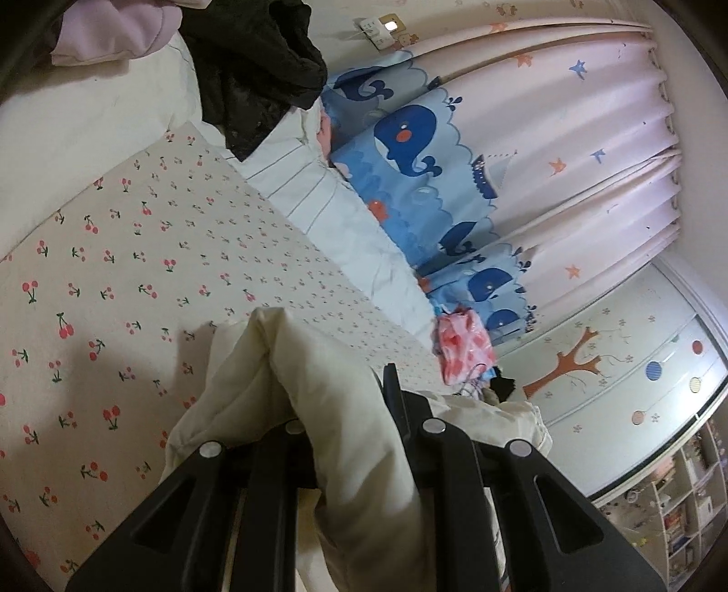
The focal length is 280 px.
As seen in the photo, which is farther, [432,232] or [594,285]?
[594,285]

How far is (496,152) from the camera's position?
2.896ft

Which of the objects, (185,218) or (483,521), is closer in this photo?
(483,521)

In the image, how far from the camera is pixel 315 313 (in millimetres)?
463

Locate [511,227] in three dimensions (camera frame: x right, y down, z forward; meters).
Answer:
(0.673, -0.357, 1.134)

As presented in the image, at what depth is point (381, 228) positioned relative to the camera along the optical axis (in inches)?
39.47

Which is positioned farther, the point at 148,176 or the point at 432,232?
the point at 432,232

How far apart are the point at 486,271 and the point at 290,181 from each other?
89.1 centimetres

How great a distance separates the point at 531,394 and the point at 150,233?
79.01 inches

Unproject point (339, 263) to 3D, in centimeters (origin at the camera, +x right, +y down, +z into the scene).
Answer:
(-6.0, -9.5, 64.1)

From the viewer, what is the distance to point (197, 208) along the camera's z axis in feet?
0.95

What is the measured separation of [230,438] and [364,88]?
103.1 centimetres

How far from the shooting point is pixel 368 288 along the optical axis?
2.366 feet

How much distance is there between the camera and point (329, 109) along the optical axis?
0.81 metres

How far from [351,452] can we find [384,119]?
93.9 centimetres

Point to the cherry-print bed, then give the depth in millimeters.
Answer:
(137, 255), 181 millimeters

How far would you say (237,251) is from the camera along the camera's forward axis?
0.34 metres

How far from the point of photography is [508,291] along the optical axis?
132.0 centimetres
